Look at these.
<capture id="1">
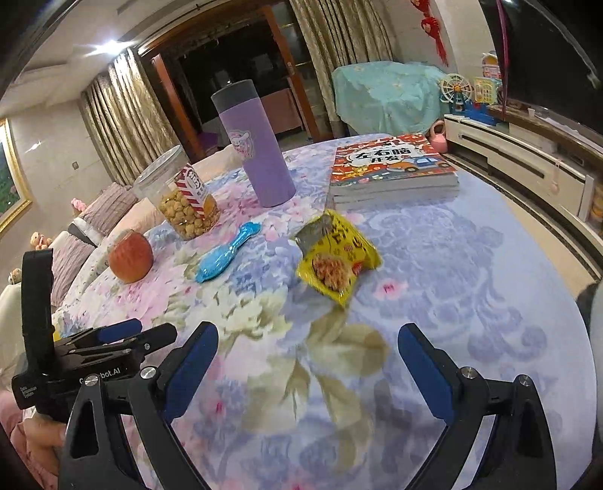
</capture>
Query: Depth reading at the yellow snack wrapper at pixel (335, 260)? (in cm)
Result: approx. 16.6 cm
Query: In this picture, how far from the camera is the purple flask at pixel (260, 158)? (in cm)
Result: approx. 29.6 cm
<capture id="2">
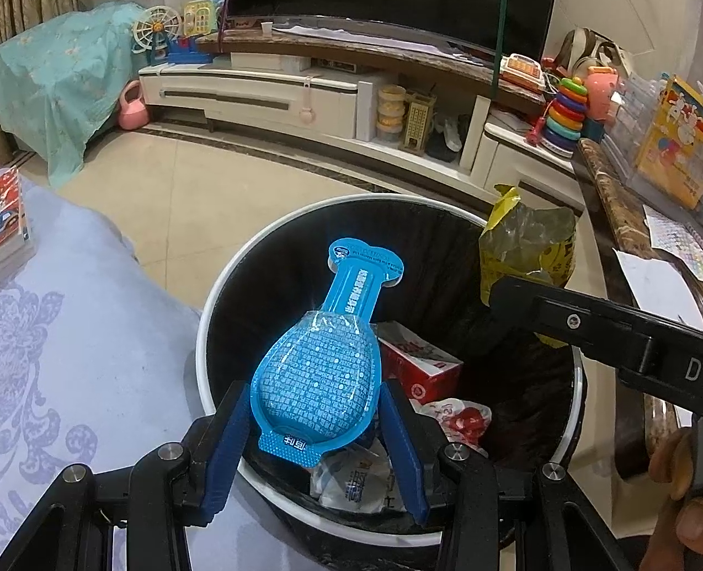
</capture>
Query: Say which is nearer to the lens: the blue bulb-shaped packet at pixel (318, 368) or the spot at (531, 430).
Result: the blue bulb-shaped packet at pixel (318, 368)
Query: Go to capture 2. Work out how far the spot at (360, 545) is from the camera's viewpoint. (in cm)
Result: approx. 10.9 cm
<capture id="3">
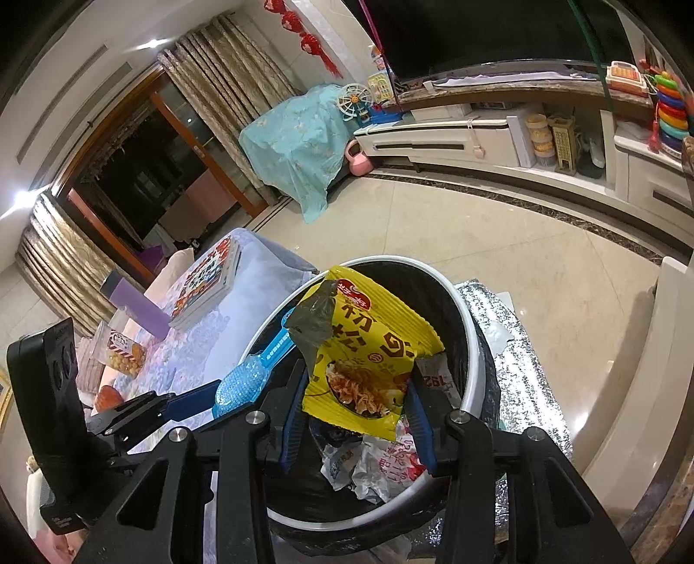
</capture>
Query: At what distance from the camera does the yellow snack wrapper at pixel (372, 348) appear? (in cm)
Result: approx. 9.1 cm
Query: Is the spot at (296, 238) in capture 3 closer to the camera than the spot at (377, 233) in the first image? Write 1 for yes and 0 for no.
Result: 0
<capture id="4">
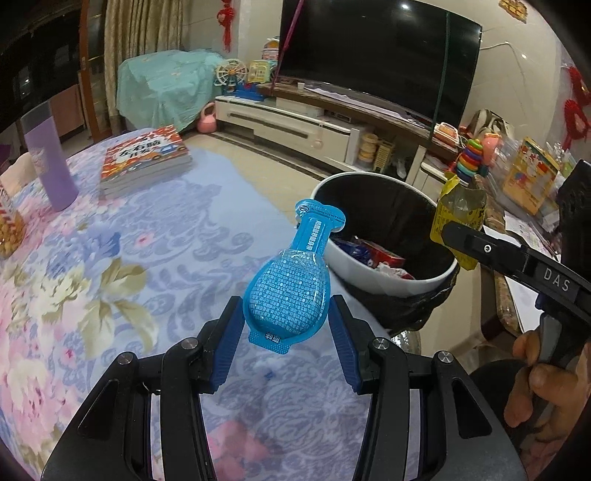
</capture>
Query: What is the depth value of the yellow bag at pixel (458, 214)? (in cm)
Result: approx. 12.3 cm
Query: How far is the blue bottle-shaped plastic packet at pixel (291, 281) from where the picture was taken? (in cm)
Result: approx. 11.6 cm
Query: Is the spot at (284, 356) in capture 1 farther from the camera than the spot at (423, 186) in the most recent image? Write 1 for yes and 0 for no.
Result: 0
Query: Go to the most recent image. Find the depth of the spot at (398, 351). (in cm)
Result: approx. 6.9 cm
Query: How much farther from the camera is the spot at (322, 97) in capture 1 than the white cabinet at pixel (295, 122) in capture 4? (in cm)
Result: 86.1 cm
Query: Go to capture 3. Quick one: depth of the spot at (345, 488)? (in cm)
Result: approx. 18.7 cm
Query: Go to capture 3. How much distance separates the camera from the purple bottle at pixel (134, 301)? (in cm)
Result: approx. 42.2 cm
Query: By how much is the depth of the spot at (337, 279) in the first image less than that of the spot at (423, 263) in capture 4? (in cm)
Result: 12.3 cm
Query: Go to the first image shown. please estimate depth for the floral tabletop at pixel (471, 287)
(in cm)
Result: approx. 13.8 cm
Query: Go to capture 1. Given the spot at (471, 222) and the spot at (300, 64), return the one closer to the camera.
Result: the spot at (471, 222)
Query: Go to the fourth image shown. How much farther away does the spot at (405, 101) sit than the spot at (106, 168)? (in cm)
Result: approx. 61.1 cm
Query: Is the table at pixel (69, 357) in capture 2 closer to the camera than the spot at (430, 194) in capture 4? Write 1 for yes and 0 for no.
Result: 1
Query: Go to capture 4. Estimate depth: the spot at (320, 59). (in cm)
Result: approx. 102.4 cm
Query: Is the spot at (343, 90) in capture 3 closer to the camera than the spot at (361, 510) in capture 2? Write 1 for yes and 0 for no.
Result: 0
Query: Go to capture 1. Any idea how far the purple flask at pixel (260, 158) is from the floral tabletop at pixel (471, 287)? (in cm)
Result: approx. 29.0 cm
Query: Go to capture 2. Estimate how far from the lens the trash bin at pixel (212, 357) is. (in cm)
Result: approx. 14.4 cm
